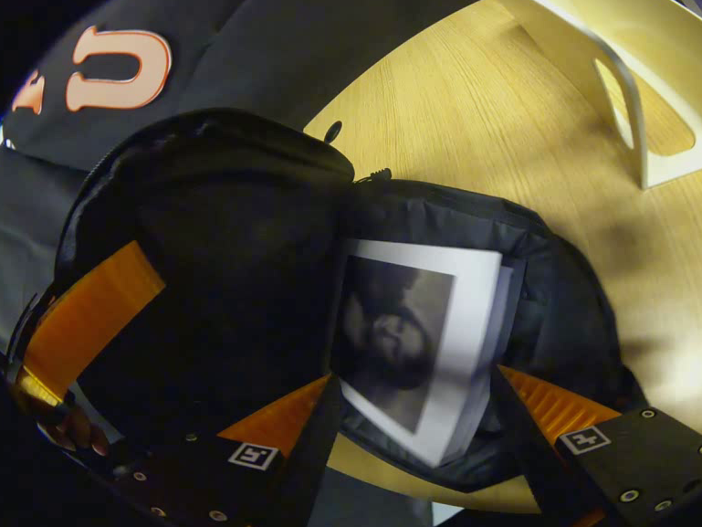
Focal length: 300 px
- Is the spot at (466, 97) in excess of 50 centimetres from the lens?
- No
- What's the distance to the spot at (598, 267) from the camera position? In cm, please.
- 15.0 centimetres
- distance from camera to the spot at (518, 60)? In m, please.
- 0.209 metres
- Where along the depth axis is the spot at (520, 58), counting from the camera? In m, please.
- 0.207 metres
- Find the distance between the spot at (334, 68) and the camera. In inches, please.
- 18.2 inches
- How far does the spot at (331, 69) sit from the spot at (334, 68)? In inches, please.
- 0.3 inches
